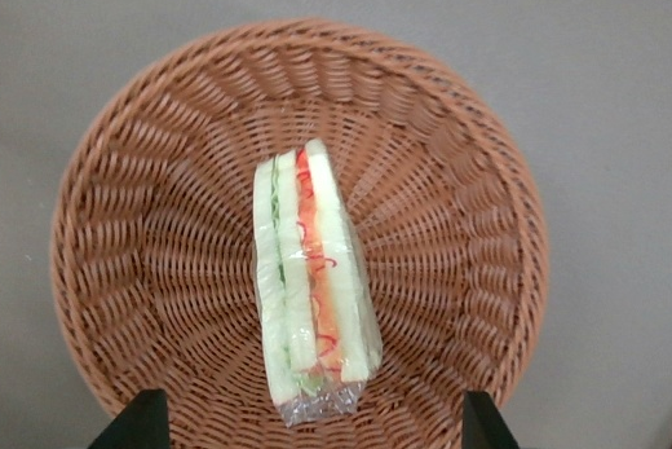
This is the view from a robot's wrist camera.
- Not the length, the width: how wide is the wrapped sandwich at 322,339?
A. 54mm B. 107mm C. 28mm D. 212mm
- A.
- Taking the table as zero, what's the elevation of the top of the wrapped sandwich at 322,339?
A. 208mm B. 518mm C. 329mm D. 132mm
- D.
